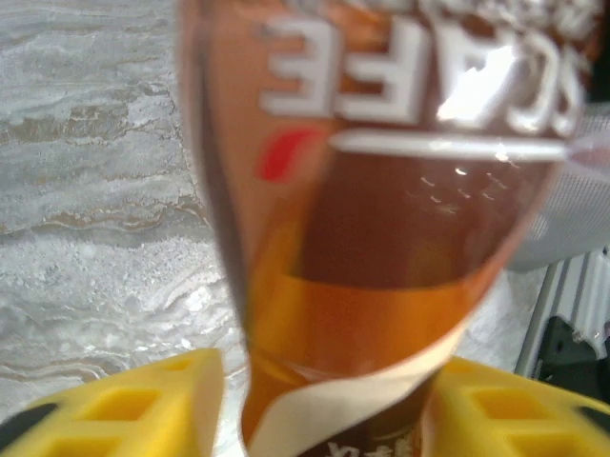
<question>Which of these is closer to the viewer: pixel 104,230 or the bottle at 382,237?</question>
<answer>The bottle at 382,237.</answer>
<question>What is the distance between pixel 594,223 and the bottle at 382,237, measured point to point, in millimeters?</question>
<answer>431 millimeters.</answer>
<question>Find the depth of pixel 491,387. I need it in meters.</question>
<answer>0.069 meters.</answer>
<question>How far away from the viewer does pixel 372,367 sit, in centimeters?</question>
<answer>5.6 centimeters.</answer>
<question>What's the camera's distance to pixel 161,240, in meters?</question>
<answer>0.319 meters.</answer>
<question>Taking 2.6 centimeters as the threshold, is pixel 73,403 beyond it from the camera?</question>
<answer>Yes.</answer>
